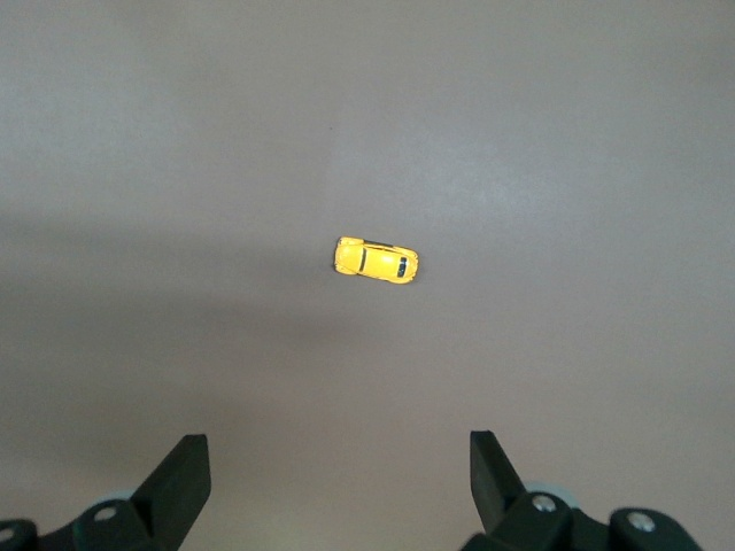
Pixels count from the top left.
[request] I need the distance from the fingertips to the yellow beetle car at (358, 257). Measure in inches. Number only.
[reply] 15.3
